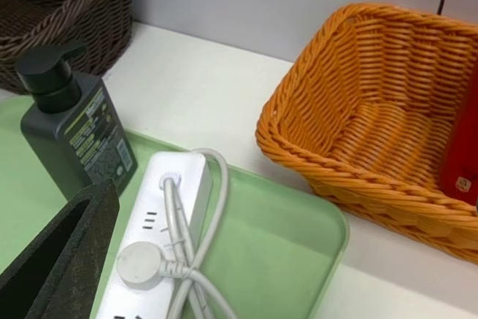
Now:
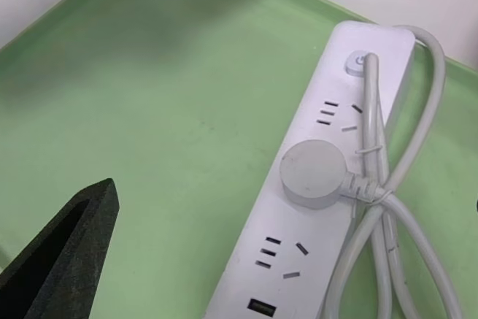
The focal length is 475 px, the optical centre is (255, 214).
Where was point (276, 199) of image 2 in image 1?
[119, 288]
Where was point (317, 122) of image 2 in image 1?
[143, 228]
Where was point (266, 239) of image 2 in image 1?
[114, 317]
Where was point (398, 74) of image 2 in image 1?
[195, 185]
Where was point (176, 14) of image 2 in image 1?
[33, 157]
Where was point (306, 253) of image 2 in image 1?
out of view
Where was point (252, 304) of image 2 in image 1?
out of view
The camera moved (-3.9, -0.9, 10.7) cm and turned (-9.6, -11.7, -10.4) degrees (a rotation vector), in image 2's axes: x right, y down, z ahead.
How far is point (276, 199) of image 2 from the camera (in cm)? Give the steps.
Same point in image 1: (119, 288)
Lens distortion: small
Corrected for the turn = (119, 288) rotated by (9.6, 11.7, 10.4) degrees = (216, 191)
Parallax in x = 216 - 276 = -60 px
Pixels from centre = 216 - 255 = -39 px
Depth = (focal length × move right - pixels from centre × move ahead) / parallax = (475 × (-3.9) - (-39) × 10.7) / (-60) = (-1852.5 - (-417.3)) / (-60) = -1435.2 / (-60) = 23.9 cm
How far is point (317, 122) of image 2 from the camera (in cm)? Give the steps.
Same point in image 1: (143, 228)
Lens distortion: small
Corrected for the turn = (143, 228) rotated by (9.6, 11.7, 10.4) degrees = (247, 137)
Parallax in x = 247 - 317 = -70 px
Pixels from centre = 247 - 255 = -8 px
Depth = (focal length × move right - pixels from centre × move ahead) / parallax = (475 × (-3.9) - (-8) × 10.7) / (-70) = (-1852.5 - (-85.6)) / (-70) = -1766.9 / (-70) = 25.2 cm
